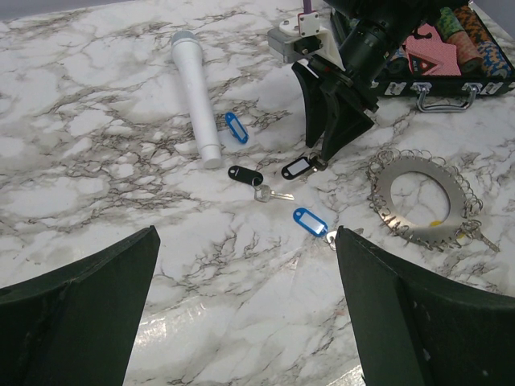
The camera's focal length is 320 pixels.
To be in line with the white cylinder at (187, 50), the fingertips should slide ten centimetres left.
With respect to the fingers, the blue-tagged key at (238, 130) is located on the left.
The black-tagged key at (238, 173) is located twenty-eight centimetres from the end effector's fingertips.
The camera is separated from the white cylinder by forty-six centimetres.
